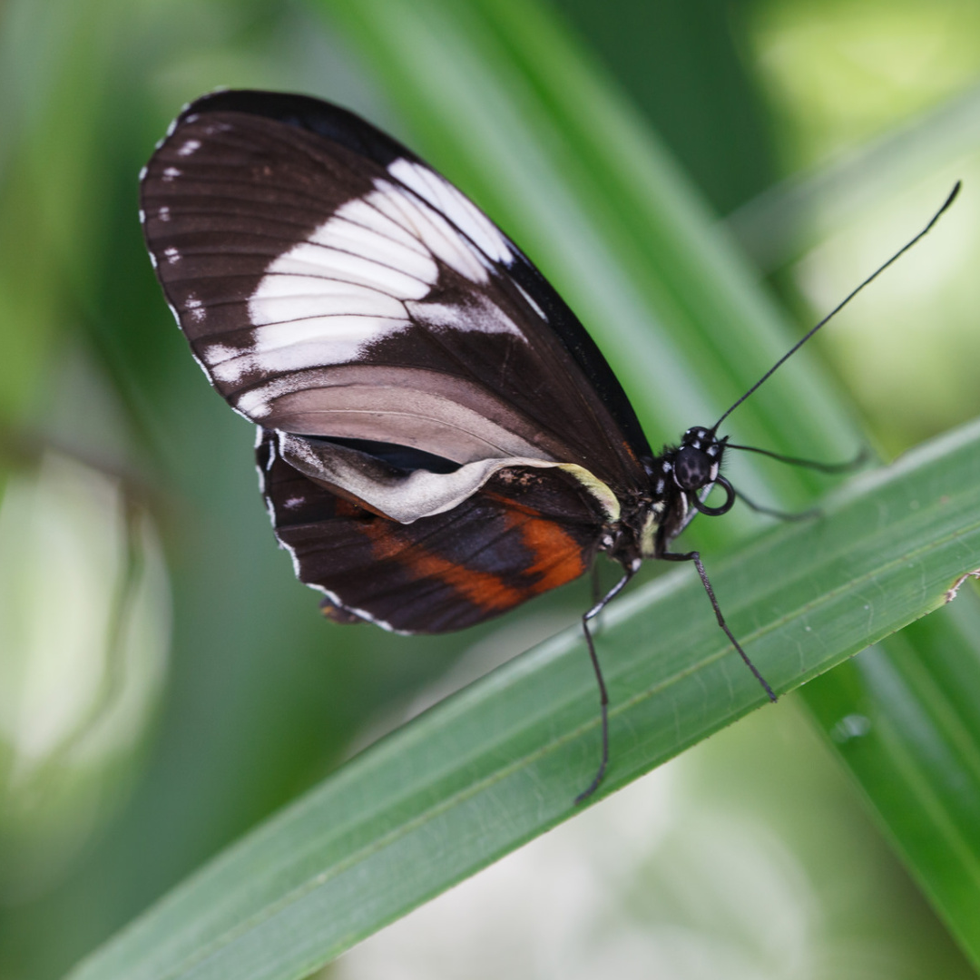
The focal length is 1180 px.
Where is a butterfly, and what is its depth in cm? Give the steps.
Position in the image: (411, 377)
Edge pixels: (167, 133), (773, 698)
Apparent span = √((773 - 167)² + (698 - 133)²) = 829 px
Real span ≈ 5.3 cm
Distance from the camera = focal length · real span / apparent span = 1180 · 5.3 / 829 = 7.5 cm
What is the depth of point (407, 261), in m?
0.072
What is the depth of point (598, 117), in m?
0.087
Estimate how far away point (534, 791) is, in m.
0.065
